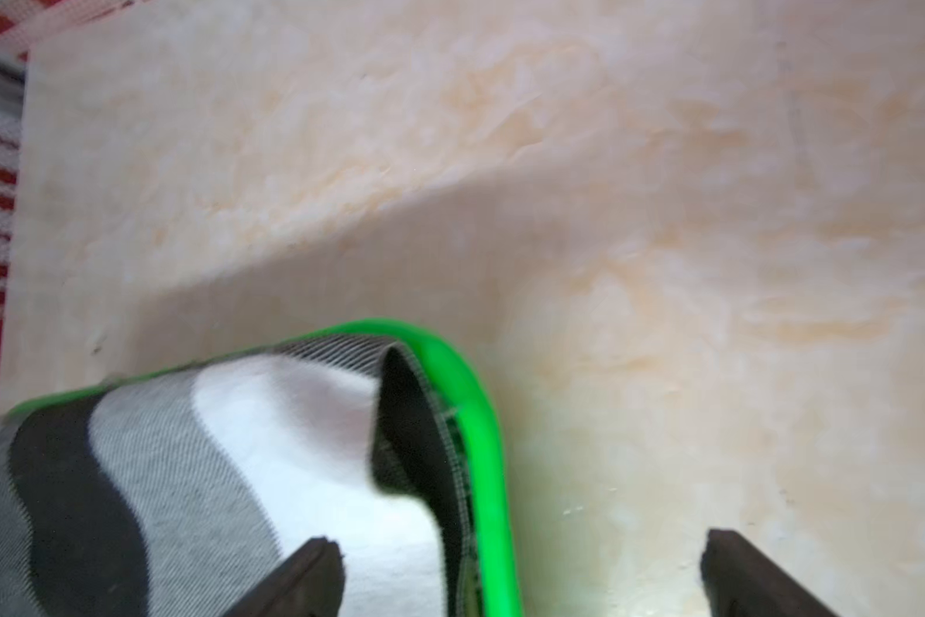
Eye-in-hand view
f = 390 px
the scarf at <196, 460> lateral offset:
left 14.6 cm
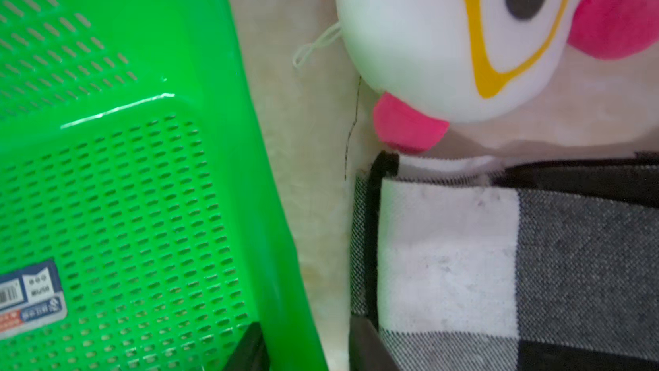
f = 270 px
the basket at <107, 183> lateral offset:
left 12.7 cm
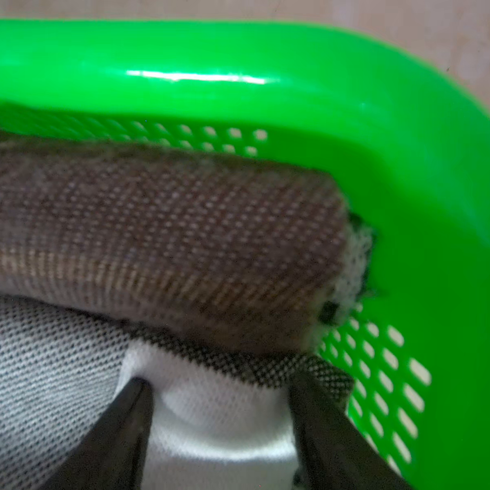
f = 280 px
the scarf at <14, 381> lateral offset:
left 6.9 cm
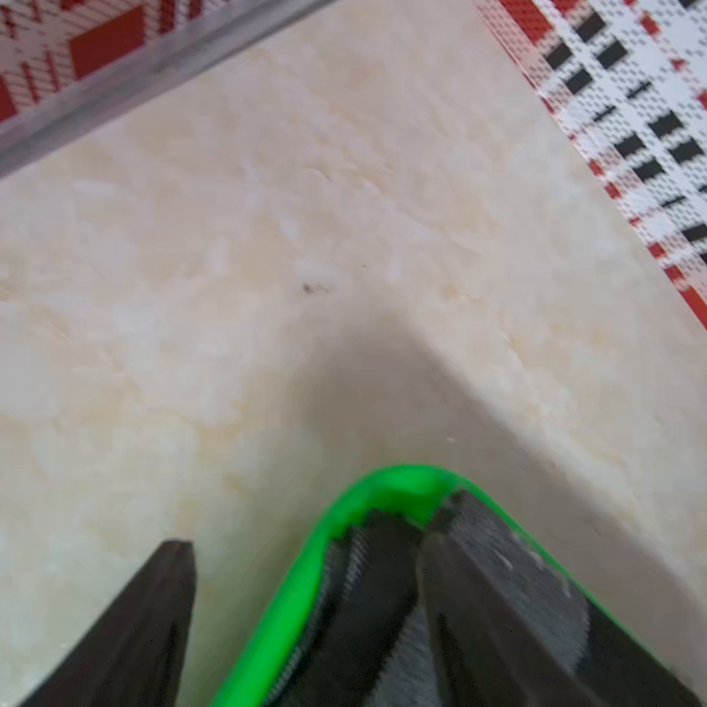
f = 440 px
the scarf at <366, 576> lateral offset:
right 2.6 cm
